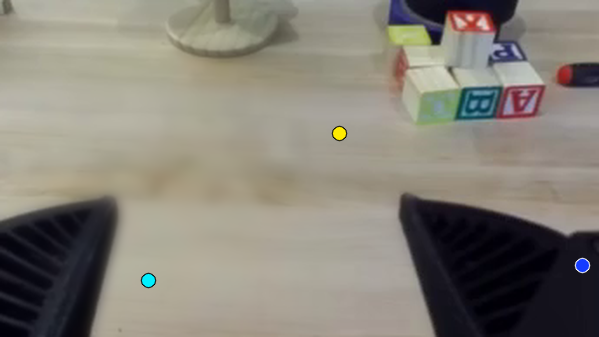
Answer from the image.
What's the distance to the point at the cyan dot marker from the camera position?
0.354 meters.
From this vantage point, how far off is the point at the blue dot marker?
0.140 meters.
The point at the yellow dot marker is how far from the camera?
0.461 meters.
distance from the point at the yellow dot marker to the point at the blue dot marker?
0.326 meters.
